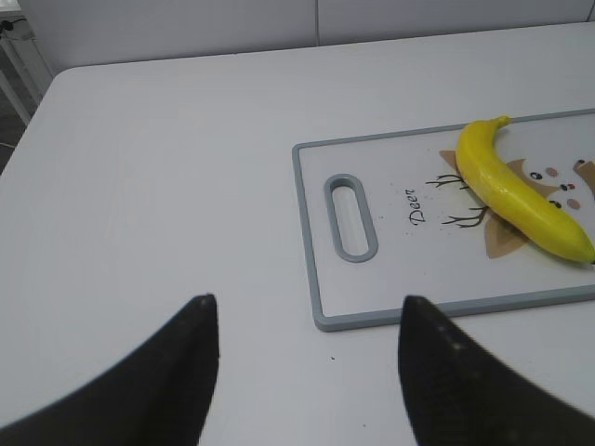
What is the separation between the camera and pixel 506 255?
406 mm

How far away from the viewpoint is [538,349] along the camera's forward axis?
0.357m

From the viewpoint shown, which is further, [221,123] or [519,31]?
[519,31]

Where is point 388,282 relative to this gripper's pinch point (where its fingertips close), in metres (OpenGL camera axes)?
(0.074, -0.032, -0.277)

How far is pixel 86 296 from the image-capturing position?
16.26 inches

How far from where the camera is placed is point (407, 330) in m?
0.110

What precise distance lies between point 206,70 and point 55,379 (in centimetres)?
44.1

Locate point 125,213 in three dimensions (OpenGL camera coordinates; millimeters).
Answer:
(-182, -5, -477)

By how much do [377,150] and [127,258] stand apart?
0.285 metres

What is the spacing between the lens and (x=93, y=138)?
562 mm

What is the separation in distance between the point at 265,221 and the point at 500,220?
0.225 meters

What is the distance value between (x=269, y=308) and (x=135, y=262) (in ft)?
0.460

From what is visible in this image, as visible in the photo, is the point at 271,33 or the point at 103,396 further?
the point at 271,33

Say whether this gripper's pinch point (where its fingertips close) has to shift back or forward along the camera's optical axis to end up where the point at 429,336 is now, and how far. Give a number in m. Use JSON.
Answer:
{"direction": "back", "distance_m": 0.025}

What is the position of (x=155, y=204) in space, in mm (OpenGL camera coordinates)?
(-153, 4, -482)

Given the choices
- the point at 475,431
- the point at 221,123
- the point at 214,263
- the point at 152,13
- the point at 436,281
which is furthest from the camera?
the point at 152,13

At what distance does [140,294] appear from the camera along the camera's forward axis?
1.348 ft

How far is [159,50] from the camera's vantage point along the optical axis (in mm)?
675

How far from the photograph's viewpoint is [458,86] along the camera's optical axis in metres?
0.582

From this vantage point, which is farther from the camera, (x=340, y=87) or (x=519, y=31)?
(x=519, y=31)

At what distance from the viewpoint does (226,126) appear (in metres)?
0.561

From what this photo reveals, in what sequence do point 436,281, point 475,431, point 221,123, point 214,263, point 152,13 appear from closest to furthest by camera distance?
point 475,431 < point 436,281 < point 214,263 < point 221,123 < point 152,13

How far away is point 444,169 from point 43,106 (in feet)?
1.712

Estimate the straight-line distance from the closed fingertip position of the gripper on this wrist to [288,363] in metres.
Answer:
0.257

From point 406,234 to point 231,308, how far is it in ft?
0.572

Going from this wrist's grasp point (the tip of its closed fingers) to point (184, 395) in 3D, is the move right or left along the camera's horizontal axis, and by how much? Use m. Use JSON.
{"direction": "left", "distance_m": 0.025}

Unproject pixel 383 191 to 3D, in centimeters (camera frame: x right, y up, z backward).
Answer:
(8.5, 1.7, -46.6)
